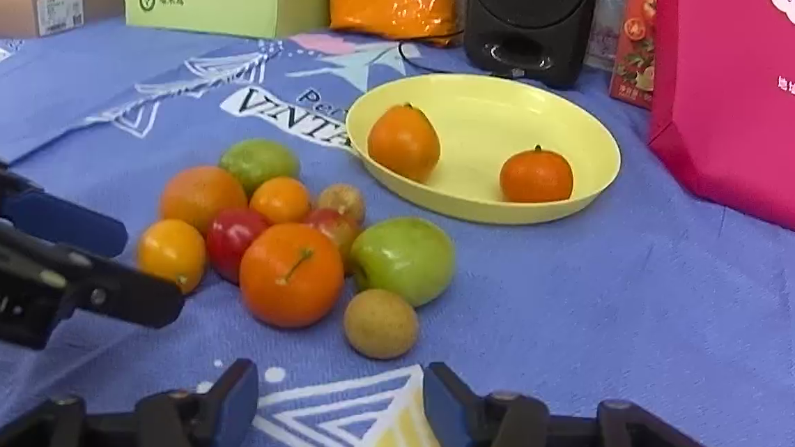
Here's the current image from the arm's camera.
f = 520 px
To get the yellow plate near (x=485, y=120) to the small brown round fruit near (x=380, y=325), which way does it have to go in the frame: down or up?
down
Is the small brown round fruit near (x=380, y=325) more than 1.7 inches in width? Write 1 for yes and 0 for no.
0
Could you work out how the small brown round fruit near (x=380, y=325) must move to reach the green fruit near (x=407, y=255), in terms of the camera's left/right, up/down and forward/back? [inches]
0.5 right, then 1.0 up, then 0.8 forward
